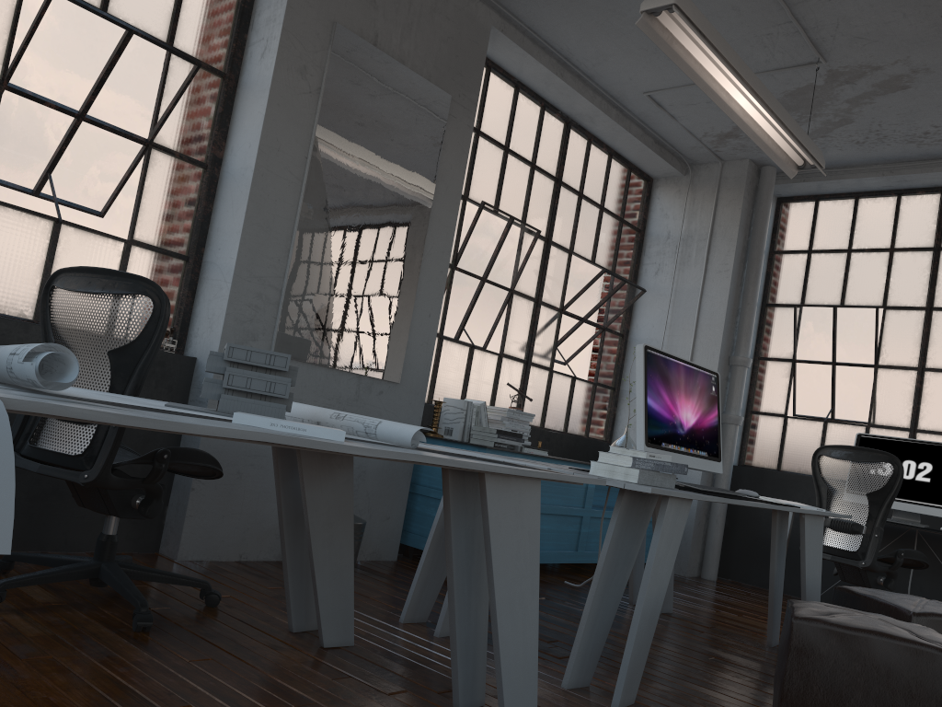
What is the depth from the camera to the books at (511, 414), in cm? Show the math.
Edges: (487, 412), (535, 416)
True size across the line of sight ≈ 31.0 cm
Size in the image = √((535 − 487)² + (416 − 412)²) = 48 px
Focal length ≈ 820 px
Distance = focal length × true size ÷ size in the image = 820 × 31.0 ÷ 48 = 529.6 cm
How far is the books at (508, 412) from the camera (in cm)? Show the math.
Edges: (487, 410), (535, 416)
True size across the line of sight ≈ 31.0 cm
Size in the image = √((535 − 487)² + (416 − 410)²) = 48 px
Distance = focal length × true size ÷ size in the image = 820 × 31.0 ÷ 48 = 529.6 cm
